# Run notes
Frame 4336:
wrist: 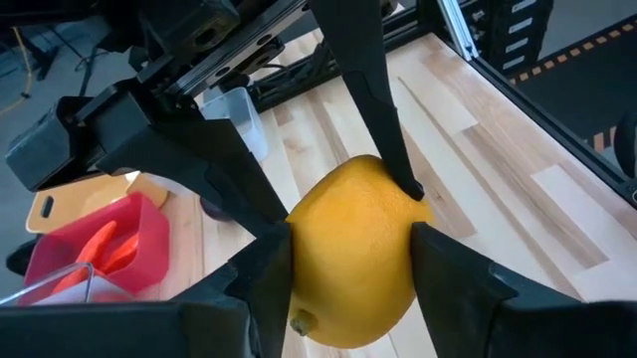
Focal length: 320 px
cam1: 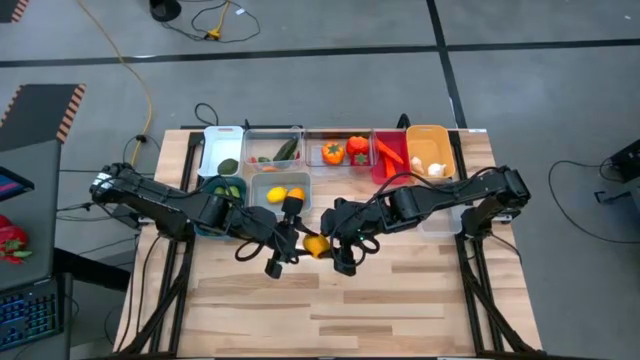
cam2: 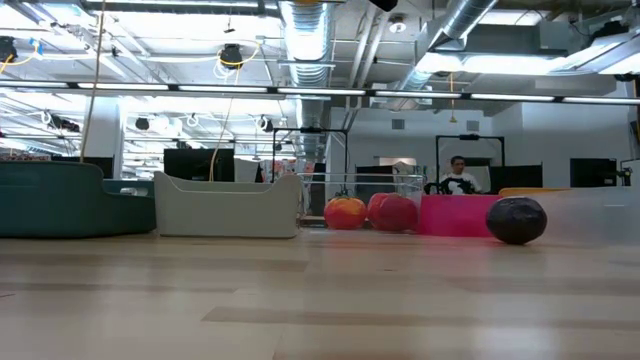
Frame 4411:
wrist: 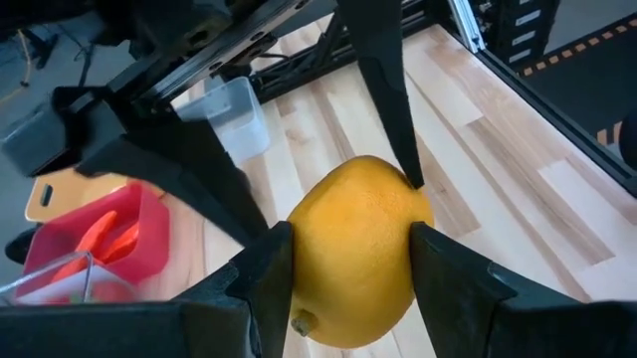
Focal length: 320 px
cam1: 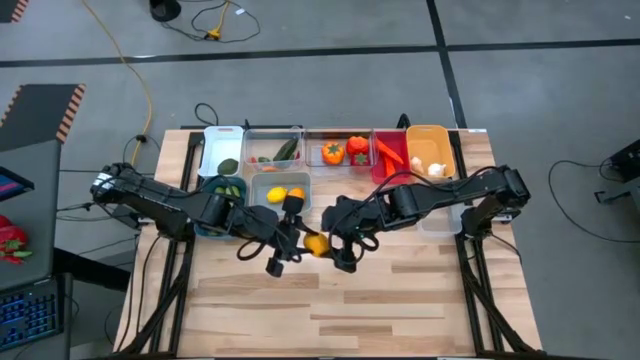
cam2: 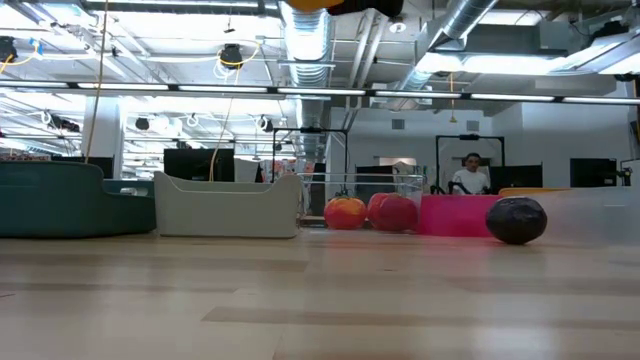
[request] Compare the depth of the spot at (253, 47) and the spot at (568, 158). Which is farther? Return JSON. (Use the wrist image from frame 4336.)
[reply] {"value": "spot at (568, 158)"}
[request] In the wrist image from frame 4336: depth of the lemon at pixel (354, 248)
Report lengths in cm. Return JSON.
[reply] {"value_cm": 9.5}
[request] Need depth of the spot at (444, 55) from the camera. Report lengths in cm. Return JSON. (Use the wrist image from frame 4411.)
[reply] {"value_cm": 51.4}
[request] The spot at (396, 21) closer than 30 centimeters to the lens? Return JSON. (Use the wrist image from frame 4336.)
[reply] {"value": false}
